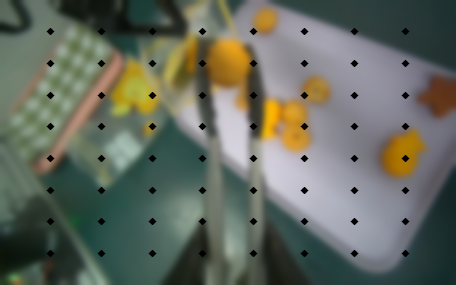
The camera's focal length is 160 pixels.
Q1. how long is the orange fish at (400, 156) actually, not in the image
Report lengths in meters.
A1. 0.067 m end to end.

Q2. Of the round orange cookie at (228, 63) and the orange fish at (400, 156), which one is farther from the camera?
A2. The more distant is the orange fish.

